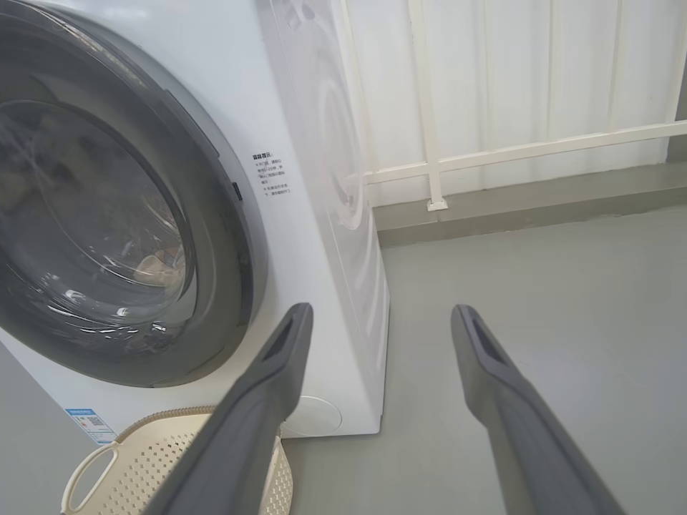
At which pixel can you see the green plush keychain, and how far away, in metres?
I don't see any green plush keychain in this image.
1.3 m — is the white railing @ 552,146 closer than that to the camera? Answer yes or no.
yes
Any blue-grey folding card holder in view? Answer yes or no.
no
